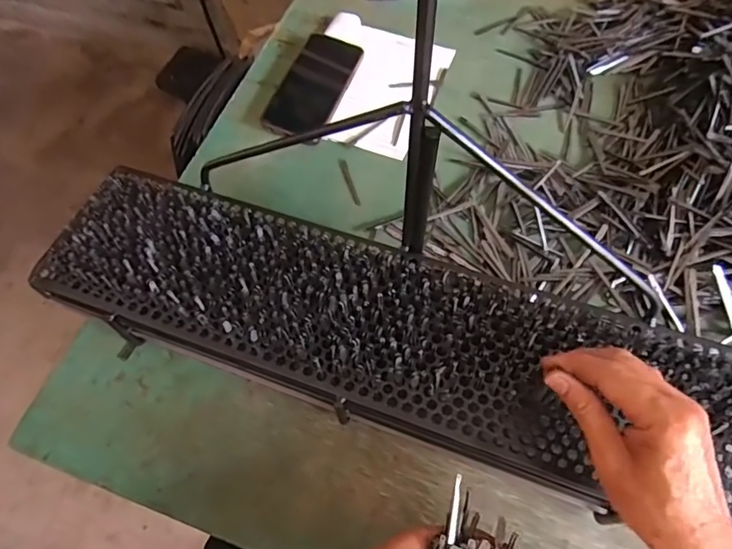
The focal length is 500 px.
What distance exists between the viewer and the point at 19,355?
119.8 cm

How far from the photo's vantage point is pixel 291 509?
16.13 inches

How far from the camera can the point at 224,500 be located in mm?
417

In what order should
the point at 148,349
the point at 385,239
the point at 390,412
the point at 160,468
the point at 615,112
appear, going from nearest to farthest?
1. the point at 390,412
2. the point at 160,468
3. the point at 148,349
4. the point at 385,239
5. the point at 615,112

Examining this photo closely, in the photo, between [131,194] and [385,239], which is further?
[385,239]

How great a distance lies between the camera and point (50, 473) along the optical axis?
1.017m

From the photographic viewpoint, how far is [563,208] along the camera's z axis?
53.1 cm

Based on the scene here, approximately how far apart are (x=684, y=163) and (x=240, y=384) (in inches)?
19.53

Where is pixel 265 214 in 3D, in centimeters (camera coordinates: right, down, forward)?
(-9.4, -5.6, 46.5)

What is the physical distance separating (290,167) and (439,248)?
20.4cm

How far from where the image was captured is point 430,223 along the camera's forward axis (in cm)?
53.5

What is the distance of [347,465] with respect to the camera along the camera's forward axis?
42.4 cm

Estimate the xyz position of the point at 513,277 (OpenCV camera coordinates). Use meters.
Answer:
(0.147, 0.003, 0.497)

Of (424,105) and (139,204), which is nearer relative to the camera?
(424,105)

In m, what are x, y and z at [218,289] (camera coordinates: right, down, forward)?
(-0.124, 0.012, 0.418)

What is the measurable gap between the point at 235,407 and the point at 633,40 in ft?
2.090

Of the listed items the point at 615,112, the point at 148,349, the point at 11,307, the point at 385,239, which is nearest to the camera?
the point at 148,349

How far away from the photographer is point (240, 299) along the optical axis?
0.415 meters

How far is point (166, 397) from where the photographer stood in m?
0.460

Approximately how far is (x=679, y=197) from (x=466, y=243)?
0.221 m

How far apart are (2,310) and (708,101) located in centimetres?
142.4

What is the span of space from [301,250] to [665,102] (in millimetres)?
470

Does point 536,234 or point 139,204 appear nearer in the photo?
point 139,204
